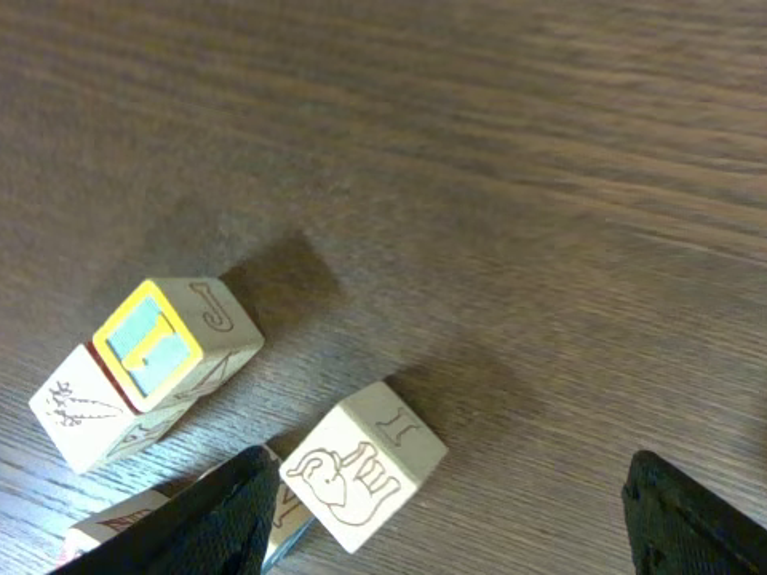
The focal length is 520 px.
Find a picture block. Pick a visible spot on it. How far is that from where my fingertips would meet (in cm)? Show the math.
Where the fingertips would meet: pixel (446, 476), depth ≈ 9.5 cm
Picture block: pixel (365, 460), depth ≈ 13.4 cm
Ahead = object depth − fingertip depth = 13.4 − 9.5 = 3.9 cm
Right of the fingertips ≈ -2.1 cm
Down from the fingertips ≈ 1.0 cm
Straight-line distance = √(ahead² + right² + down²) = √(3.9² + (-2.1)² + 1.0²) = 4.5 cm
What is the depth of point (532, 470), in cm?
15.4
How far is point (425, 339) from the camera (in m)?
0.16
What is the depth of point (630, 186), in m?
0.15
